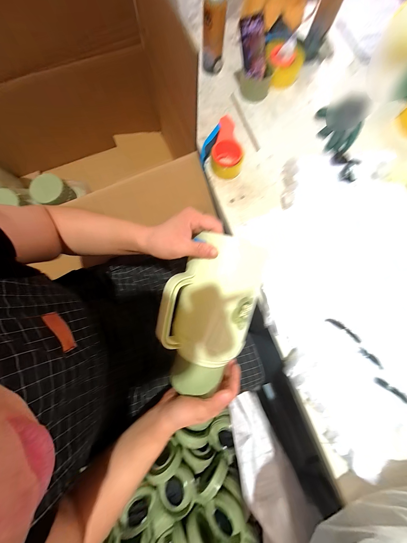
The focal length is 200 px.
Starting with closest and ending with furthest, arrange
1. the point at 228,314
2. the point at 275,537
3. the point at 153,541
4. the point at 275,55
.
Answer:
1. the point at 228,314
2. the point at 275,537
3. the point at 275,55
4. the point at 153,541

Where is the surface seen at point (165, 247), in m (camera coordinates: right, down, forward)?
(-0.054, -0.034, 0.282)

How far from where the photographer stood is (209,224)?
0.280 metres

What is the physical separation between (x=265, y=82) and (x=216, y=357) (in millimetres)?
788

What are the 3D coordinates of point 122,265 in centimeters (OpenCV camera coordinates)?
(-20.4, -1.4, 49.9)

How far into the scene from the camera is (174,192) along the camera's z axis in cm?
59.3

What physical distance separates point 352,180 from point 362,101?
1.008ft

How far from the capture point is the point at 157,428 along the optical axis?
31.0 centimetres

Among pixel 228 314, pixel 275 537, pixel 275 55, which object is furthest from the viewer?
pixel 275 55

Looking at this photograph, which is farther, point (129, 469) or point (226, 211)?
point (226, 211)

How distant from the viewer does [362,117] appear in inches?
24.19

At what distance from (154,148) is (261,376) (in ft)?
3.524

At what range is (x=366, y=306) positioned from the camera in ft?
1.614

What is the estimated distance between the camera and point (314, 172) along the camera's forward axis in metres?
0.524

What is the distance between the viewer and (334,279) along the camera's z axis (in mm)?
509

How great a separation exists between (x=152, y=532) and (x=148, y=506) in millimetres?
64

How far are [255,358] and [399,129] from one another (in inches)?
32.64

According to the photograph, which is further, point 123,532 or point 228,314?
point 123,532

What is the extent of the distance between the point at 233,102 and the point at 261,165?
235 millimetres

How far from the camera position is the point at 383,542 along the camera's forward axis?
1.056 ft

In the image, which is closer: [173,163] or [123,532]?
[173,163]

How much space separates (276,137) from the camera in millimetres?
602

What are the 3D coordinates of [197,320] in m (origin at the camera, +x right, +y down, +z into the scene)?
(-0.009, 0.076, 0.308)
